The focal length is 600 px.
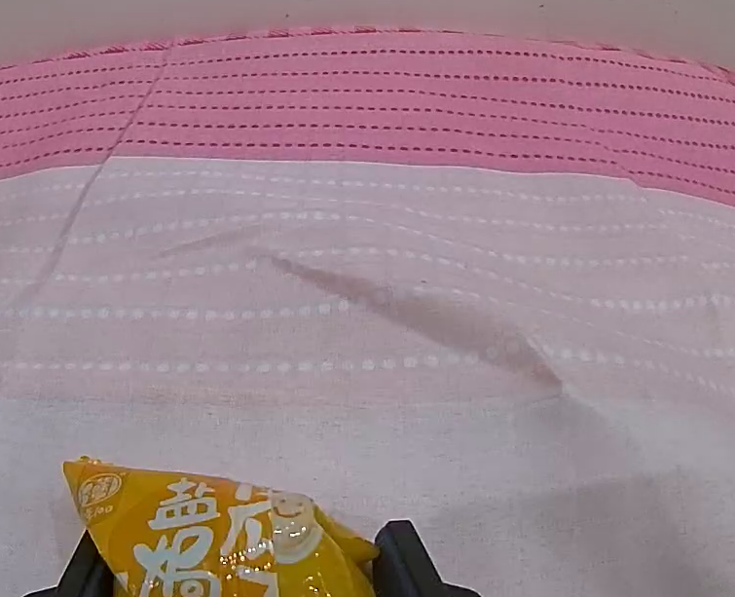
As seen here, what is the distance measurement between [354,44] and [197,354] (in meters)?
0.218

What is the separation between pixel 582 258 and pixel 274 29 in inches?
8.99

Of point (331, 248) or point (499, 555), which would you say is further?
point (331, 248)

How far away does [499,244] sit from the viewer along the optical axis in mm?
188

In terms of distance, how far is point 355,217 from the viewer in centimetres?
19.4

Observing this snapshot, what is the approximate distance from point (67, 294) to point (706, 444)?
0.606 ft

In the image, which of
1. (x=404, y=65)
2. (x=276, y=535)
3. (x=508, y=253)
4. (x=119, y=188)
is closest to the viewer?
(x=276, y=535)

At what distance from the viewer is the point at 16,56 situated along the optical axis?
1.026 feet

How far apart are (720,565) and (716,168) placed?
20.2cm

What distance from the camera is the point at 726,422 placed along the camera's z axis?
5.50 inches

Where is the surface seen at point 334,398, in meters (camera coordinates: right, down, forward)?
(-0.008, 0.024, 0.140)

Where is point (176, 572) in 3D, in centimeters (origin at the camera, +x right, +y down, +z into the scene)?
(-2.9, 4.3, 8.4)

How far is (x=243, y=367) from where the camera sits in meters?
0.146

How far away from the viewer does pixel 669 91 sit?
28.7 cm

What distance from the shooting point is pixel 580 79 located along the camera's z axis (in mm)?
287

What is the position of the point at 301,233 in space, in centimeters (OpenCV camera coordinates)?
(-2.0, -2.0, 18.7)

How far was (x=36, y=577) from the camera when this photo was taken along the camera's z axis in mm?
99

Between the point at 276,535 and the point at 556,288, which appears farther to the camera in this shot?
the point at 556,288

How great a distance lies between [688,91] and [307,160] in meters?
0.228

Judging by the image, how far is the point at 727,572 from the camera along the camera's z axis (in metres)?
0.108

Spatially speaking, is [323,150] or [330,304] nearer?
[330,304]

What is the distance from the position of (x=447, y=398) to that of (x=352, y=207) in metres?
0.081

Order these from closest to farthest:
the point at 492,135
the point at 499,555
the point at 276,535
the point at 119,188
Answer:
the point at 276,535 < the point at 499,555 < the point at 119,188 < the point at 492,135
